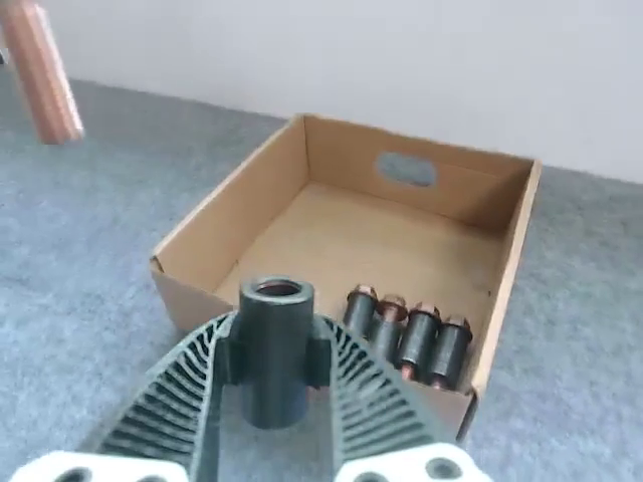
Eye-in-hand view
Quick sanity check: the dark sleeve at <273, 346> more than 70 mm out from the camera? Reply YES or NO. YES
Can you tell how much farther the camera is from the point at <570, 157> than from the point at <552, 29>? 57 mm
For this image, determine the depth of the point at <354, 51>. 440 mm
